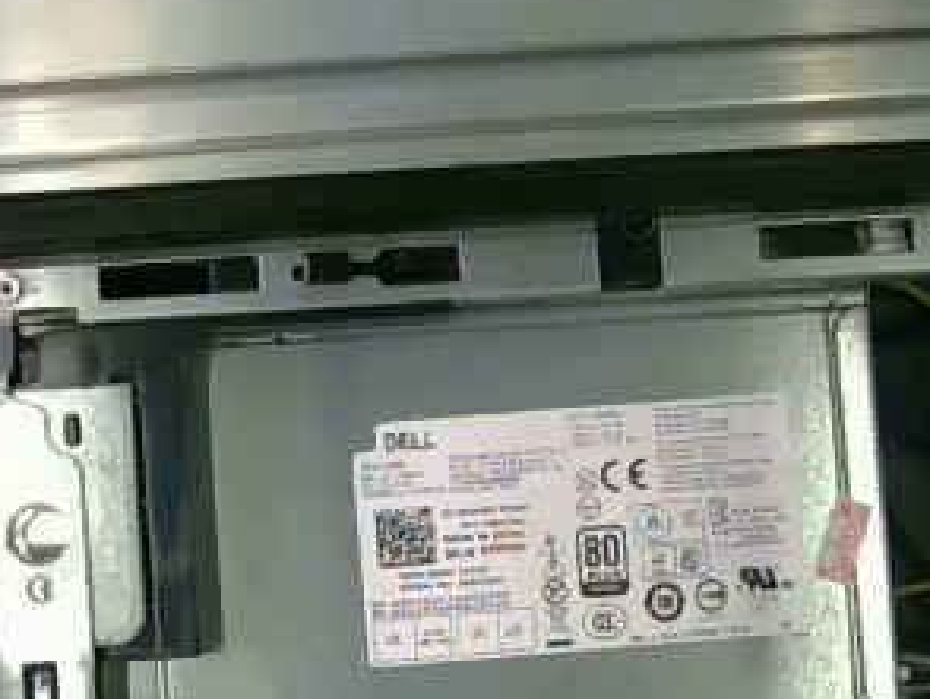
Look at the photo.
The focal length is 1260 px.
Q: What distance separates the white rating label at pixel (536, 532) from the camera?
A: roughly 22.0 centimeters
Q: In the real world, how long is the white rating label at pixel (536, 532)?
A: roughly 7.6 centimeters
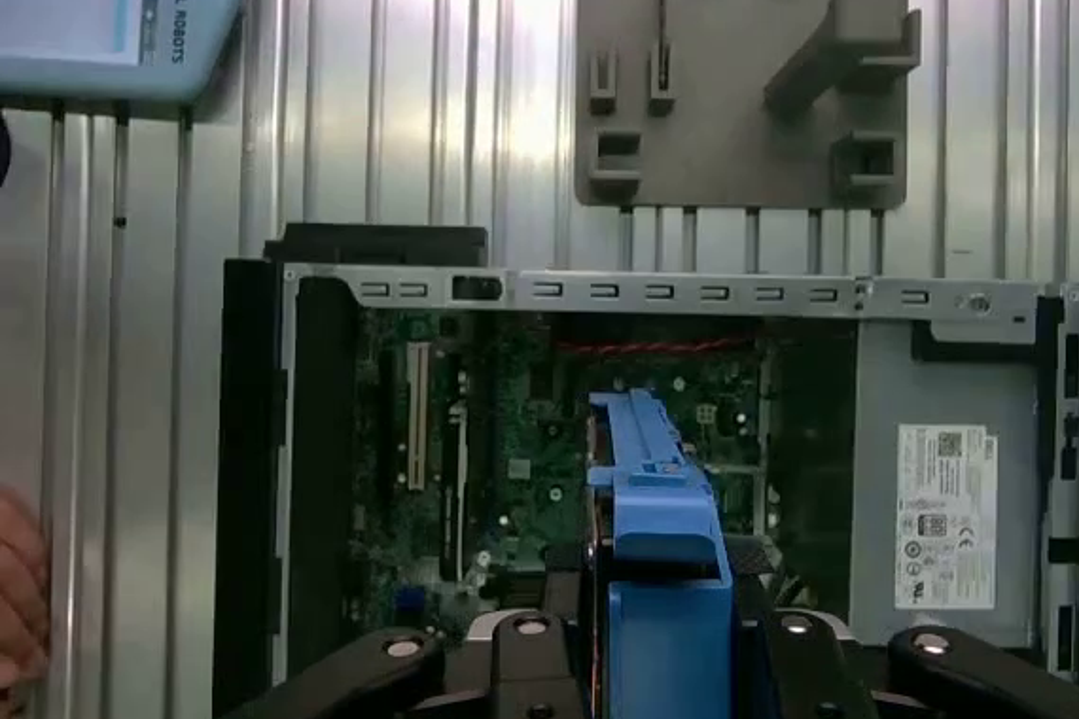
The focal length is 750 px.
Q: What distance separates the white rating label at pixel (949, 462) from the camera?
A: roughly 31.6 centimeters
